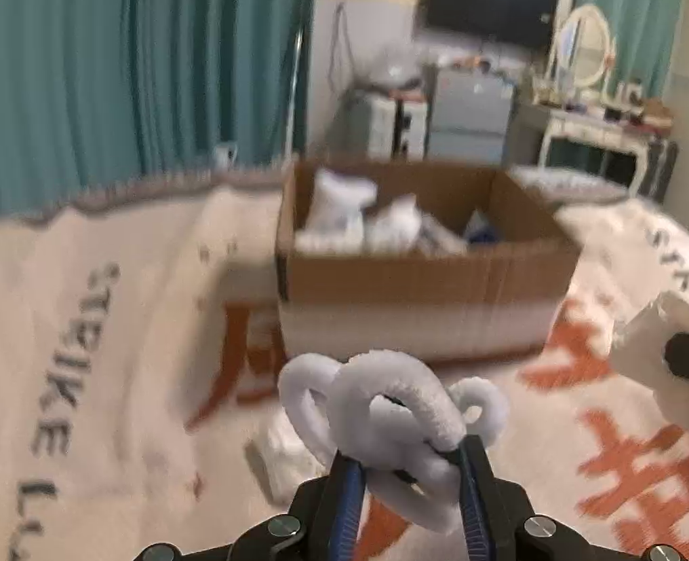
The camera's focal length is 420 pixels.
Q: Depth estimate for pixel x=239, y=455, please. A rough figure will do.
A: Approx. 258 mm
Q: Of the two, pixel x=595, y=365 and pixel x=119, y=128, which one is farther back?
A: Pixel x=119, y=128
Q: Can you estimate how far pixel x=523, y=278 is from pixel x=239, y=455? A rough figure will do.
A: Approx. 228 mm
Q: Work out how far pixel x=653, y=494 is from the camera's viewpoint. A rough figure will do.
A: Approx. 192 mm
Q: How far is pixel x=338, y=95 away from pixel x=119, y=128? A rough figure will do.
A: Approx. 1089 mm
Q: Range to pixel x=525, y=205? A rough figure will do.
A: Approx. 354 mm
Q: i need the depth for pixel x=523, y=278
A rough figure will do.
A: Approx. 268 mm
